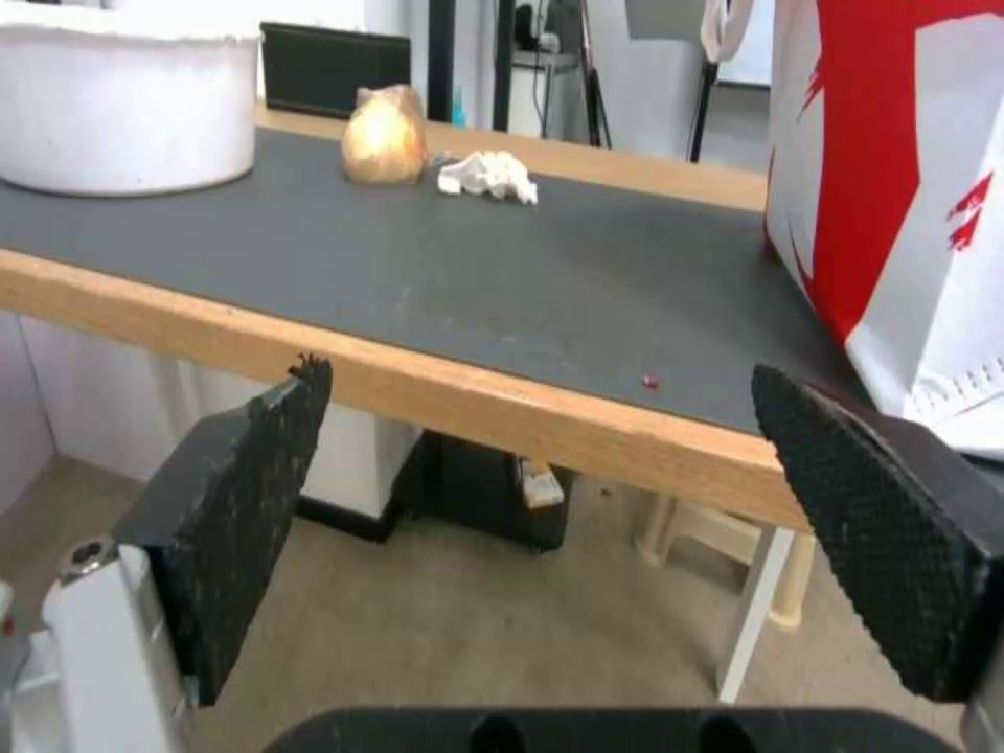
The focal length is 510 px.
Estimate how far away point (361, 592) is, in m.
1.165
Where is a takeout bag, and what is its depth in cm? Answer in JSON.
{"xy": [884, 223], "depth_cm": 23.6}
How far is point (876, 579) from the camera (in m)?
0.086
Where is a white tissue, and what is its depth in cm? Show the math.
Location: (497, 174)
Edge pixels: (442, 169), (528, 179)
Apparent size = sqrt((528 - 442)^2 + (179 - 169)^2) = 87 px
Physical size: about 8.4 cm
Depth = focal length * physical size / apparent size = 510 * 8.4 / 87 = 49.2 cm
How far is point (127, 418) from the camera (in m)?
1.285
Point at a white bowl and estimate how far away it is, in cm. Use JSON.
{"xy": [123, 103], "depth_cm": 36.7}
